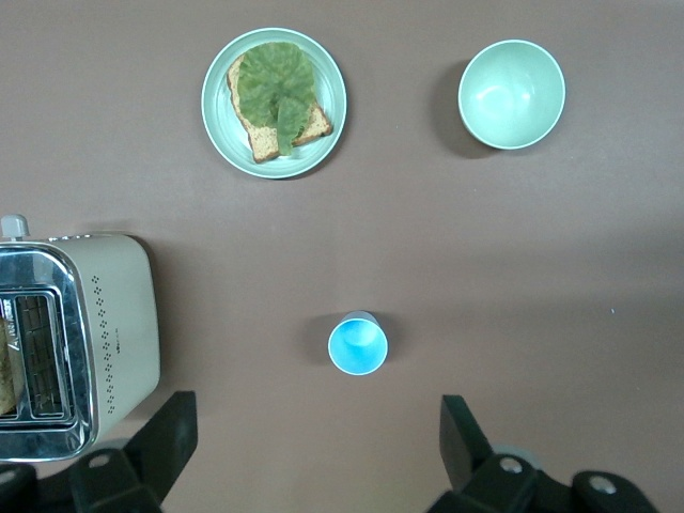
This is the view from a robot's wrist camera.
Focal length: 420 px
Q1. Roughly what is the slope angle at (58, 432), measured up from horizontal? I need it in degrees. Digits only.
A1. 3

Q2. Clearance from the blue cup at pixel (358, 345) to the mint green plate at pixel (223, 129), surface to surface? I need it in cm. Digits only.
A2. 20.2

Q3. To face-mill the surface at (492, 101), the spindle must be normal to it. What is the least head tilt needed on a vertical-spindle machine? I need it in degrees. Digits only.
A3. 3

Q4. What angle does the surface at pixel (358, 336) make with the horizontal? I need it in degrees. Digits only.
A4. 6

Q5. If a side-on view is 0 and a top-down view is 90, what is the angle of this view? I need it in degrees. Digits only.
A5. 83

